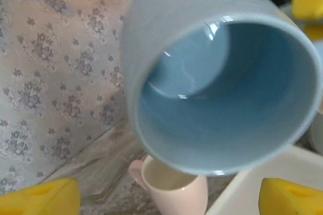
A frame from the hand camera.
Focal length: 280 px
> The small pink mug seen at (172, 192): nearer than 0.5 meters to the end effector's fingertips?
Yes
